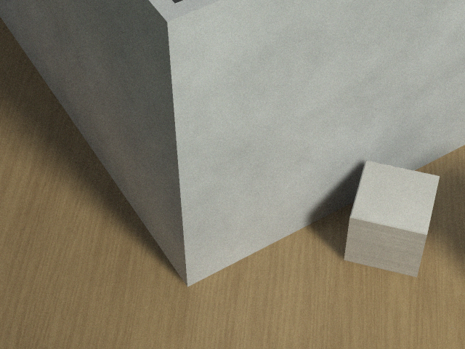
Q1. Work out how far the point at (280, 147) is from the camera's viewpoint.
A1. 22.9 in

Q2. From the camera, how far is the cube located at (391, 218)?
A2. 23.9 in

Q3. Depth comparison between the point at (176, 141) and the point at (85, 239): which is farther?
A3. the point at (85, 239)

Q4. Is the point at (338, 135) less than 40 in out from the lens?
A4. yep

